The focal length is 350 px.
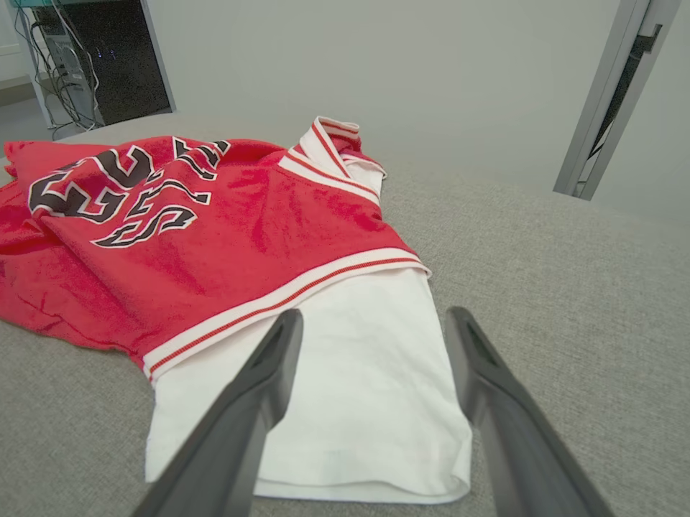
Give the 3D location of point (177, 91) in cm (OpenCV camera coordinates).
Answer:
(-45.4, -45.4, 102.8)

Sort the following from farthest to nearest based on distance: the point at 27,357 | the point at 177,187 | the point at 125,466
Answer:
the point at 177,187 > the point at 27,357 > the point at 125,466

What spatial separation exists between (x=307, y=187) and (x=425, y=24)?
0.511 m

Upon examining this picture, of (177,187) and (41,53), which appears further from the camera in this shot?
(41,53)

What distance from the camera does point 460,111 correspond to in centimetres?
63.9

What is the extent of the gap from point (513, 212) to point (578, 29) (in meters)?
0.393

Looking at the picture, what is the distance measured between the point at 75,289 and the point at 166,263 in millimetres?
55

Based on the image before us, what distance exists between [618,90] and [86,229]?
2.224 feet

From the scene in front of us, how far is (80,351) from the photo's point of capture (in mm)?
194

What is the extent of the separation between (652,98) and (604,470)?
23.03 inches

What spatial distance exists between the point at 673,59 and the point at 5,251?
0.751 metres

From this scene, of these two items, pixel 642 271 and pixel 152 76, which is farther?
pixel 152 76

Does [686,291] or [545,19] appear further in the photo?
[545,19]

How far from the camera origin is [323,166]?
0.885ft

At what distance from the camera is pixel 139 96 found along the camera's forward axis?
5.788ft

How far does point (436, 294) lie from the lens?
8.31 inches

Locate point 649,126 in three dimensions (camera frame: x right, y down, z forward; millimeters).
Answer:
(452, -198, 504)

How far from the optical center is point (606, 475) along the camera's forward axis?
0.128 m

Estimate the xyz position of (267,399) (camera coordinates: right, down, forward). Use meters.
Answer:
(-0.018, 0.032, 0.080)

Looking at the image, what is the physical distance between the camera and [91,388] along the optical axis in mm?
177

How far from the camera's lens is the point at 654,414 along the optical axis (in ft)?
0.480

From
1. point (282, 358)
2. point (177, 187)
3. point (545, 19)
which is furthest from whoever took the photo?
point (545, 19)

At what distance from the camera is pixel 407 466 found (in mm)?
134
